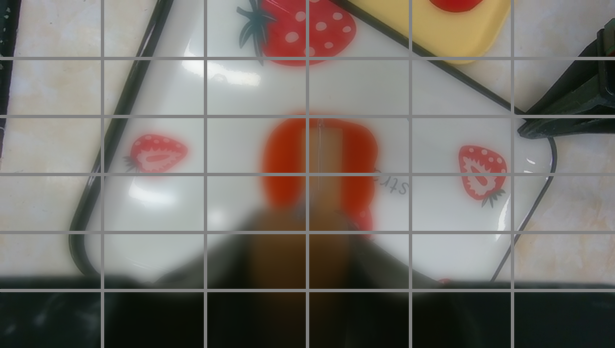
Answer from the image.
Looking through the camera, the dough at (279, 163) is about 25 centimetres away.
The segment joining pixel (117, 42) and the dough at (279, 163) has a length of 14 centimetres.
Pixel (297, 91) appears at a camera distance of 24 centimetres.
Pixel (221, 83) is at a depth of 23 centimetres.
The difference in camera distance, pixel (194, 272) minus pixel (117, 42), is -13 centimetres.
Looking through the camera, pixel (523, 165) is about 30 centimetres away.
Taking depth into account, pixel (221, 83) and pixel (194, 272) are 18 centimetres apart.
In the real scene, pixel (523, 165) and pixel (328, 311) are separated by 29 centimetres, point to point.
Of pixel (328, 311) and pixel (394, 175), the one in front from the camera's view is pixel (328, 311).
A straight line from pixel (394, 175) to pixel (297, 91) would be 11 centimetres long.
